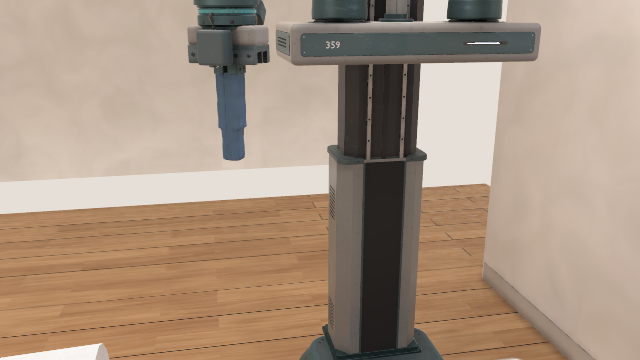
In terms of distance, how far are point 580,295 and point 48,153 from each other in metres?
4.002

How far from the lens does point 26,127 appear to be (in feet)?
14.297

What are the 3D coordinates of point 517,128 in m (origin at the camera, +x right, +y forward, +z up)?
(0.872, 2.442, 0.227)

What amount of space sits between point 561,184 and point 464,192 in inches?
80.25

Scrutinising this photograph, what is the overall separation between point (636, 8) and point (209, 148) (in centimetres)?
354.5

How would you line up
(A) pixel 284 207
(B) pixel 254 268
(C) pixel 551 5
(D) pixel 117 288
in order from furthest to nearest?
(A) pixel 284 207
(B) pixel 254 268
(D) pixel 117 288
(C) pixel 551 5

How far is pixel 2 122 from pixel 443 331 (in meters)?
3.746

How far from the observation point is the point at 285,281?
279.8cm

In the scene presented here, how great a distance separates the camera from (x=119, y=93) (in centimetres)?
442.4

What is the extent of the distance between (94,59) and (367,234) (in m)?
3.474

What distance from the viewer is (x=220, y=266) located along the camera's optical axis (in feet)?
9.722

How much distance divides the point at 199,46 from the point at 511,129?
2.159 meters

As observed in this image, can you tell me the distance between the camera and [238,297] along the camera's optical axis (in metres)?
2.641

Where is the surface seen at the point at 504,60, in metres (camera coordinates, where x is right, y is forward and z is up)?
(0.436, 1.306, 0.282)

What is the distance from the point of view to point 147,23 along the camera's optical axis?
14.169 feet

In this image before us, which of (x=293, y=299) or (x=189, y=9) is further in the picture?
(x=189, y=9)

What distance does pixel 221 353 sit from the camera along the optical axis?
2206mm

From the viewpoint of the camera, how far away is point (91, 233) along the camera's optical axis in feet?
11.171

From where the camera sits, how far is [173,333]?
7.689ft

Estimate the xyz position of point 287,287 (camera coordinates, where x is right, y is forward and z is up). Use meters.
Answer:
(-0.161, 2.737, -0.532)

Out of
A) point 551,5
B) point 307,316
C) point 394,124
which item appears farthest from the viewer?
point 307,316

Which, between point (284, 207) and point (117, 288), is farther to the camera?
point (284, 207)
